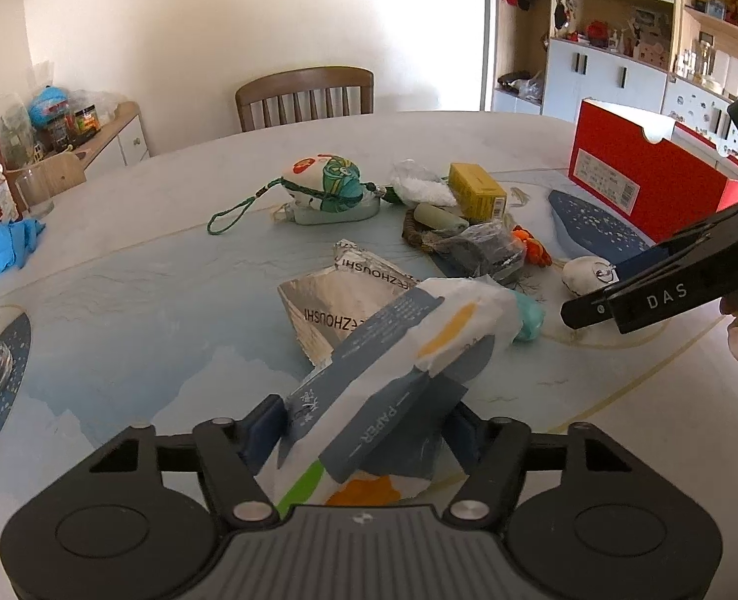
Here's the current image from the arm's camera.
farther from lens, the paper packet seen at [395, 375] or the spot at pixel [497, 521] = The paper packet seen at [395, 375]
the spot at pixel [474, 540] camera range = 50 millimetres
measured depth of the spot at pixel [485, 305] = 119 millimetres
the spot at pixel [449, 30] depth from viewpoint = 1099 millimetres
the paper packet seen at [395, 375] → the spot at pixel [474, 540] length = 62 millimetres
